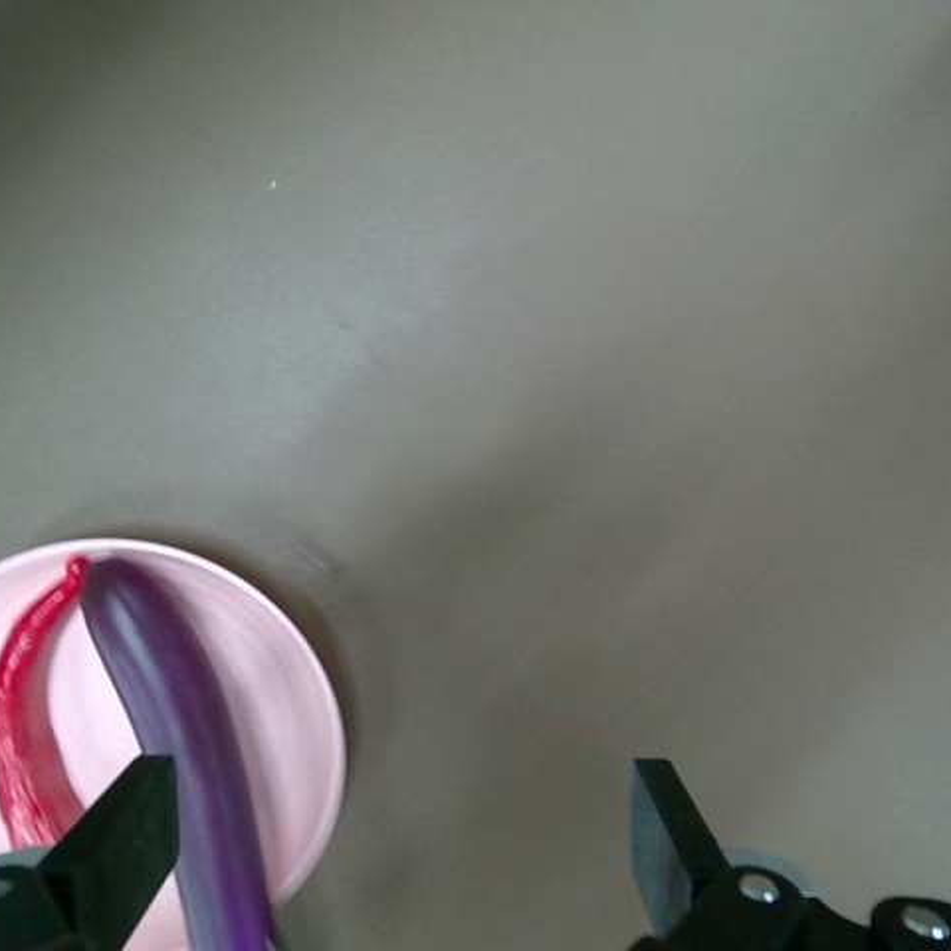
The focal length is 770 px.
Relative to the jaws, the side-to-side position of the purple eggplant @ <147, 644> is 11.8 cm to the left.
Relative to the jaws, the side-to-side position of the red chili pepper @ <38, 803> is 17.4 cm to the left.
Relative to the camera, the purple eggplant @ <147, 644> sits at a depth of 31.7 cm.
In the wrist view, the vertical jog that puts the tool tip in line with the red chili pepper @ <38, 803> is 9.3 cm down.
Only counting the approach direction, the red chili pepper @ <38, 803> is forward of the fingertip plane by 16.4 cm.
